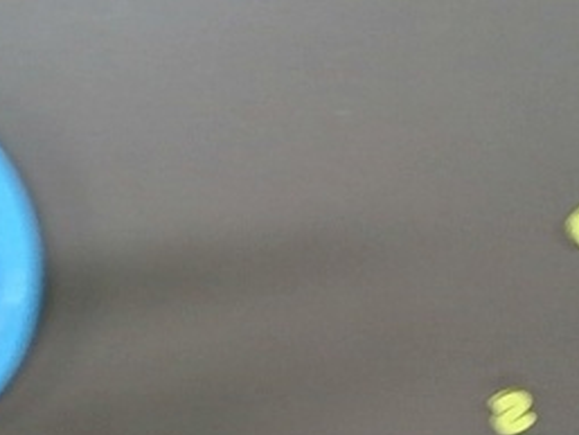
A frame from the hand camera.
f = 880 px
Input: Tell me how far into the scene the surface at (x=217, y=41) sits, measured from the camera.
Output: 44.2 cm
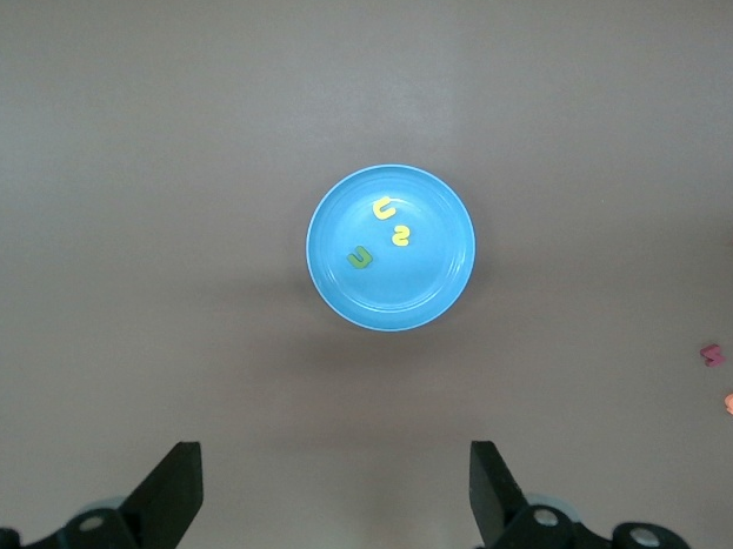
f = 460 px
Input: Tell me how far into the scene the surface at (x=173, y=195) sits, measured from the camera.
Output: 54.5 cm
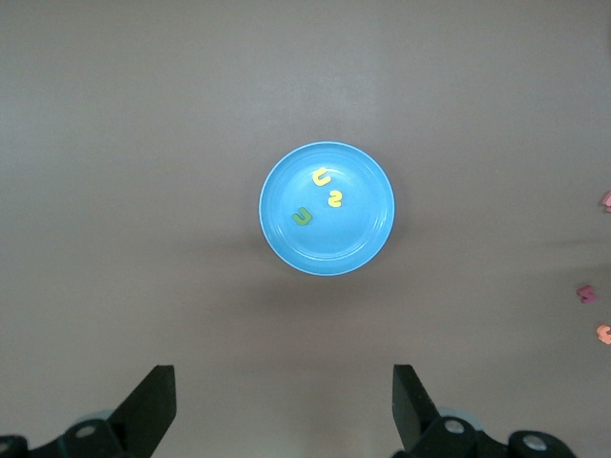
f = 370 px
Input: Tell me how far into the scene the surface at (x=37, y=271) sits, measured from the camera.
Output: 58.5 cm
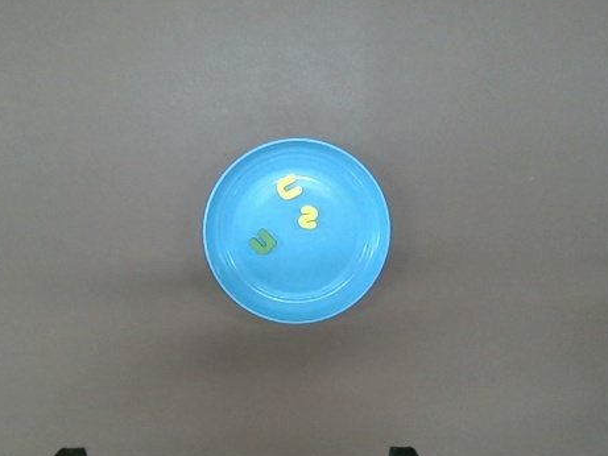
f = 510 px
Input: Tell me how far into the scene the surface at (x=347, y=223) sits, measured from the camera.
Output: 55.9 cm
